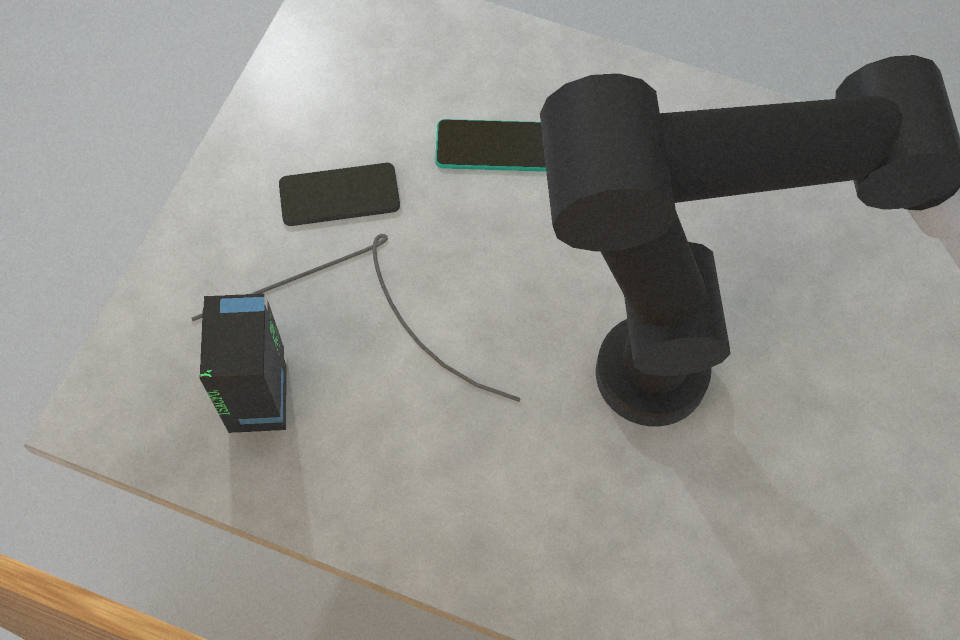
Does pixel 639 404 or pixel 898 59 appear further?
pixel 639 404

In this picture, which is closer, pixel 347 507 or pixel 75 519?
pixel 347 507

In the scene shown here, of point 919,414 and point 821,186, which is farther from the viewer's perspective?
point 821,186

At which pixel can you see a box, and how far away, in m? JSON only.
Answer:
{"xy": [243, 362], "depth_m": 1.218}

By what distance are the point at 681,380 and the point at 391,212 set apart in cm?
41.8

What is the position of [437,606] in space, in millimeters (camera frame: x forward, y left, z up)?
(1276, 45, -306)

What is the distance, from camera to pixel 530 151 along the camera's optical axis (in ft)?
4.965

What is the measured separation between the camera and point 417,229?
1.473m

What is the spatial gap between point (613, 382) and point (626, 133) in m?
0.478

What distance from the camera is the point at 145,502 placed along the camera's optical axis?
2034 millimetres

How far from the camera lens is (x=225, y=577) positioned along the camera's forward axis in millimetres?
1980

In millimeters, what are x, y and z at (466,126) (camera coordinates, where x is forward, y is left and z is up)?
(1529, 17, 248)

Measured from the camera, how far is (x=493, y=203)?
1.490 m

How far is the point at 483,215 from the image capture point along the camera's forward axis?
4.864 feet

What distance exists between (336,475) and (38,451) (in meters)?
0.339

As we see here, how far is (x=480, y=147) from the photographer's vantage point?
151.5cm

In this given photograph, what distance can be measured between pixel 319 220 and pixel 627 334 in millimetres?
404

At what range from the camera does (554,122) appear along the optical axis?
957mm
